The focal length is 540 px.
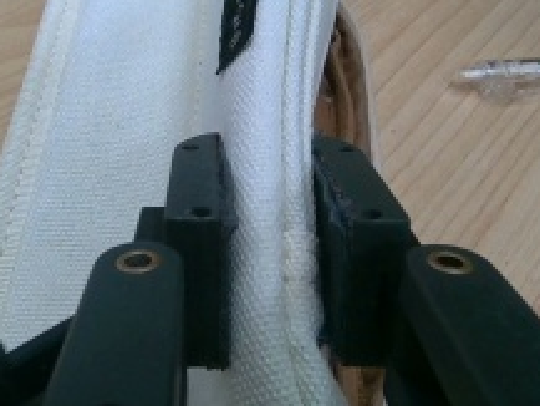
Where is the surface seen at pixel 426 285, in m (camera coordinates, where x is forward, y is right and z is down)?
(0.072, 0.020, 0.011)

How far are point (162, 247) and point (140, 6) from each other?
142mm

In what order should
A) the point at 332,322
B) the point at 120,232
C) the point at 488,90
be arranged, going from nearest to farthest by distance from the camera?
the point at 332,322, the point at 120,232, the point at 488,90

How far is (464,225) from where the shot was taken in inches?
7.86

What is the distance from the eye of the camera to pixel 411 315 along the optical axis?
0.073 m

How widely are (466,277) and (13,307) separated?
115 millimetres

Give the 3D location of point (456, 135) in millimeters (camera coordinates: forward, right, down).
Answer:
(218, 73, -27)

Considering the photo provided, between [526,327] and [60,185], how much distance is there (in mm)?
135

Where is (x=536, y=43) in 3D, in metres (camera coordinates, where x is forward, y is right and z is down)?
(0.256, 0.122, -0.074)

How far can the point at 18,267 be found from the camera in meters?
0.145

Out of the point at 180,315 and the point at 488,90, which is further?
the point at 488,90

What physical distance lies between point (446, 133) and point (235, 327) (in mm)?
156

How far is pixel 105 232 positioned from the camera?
15.6 centimetres

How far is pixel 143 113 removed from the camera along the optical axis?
174 mm

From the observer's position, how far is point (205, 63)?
177mm

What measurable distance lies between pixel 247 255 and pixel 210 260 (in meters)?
0.012

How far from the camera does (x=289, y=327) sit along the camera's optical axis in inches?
3.41

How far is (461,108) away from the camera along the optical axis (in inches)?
8.89

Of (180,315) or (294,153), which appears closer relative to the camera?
(180,315)

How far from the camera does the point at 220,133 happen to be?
0.114m

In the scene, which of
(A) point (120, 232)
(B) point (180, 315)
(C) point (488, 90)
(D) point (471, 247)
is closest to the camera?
(B) point (180, 315)
